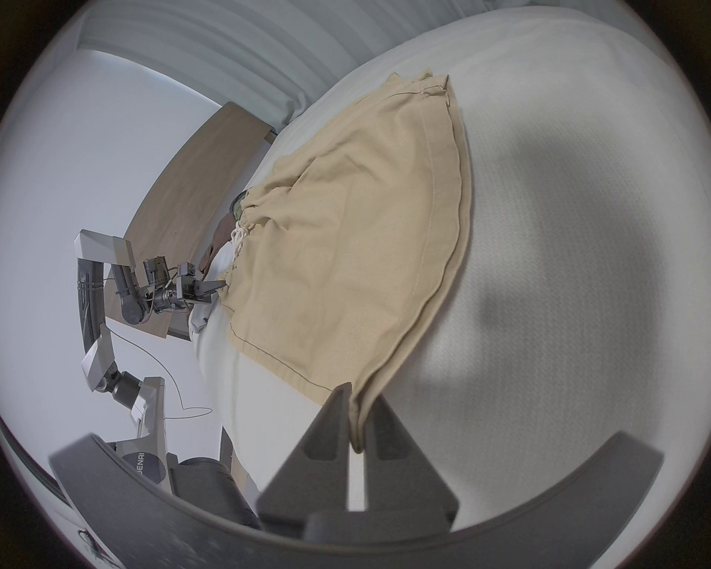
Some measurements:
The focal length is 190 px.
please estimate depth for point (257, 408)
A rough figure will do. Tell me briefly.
Seen from the camera, point (257, 408) lies at a depth of 16 centimeters.
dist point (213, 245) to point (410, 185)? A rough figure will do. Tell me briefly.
Taking depth into account, point (213, 245) and point (410, 185) are 64 centimeters apart.
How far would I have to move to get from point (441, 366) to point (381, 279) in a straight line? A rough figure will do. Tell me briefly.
As the crow flies, point (441, 366) to point (381, 279) is 6 centimeters.
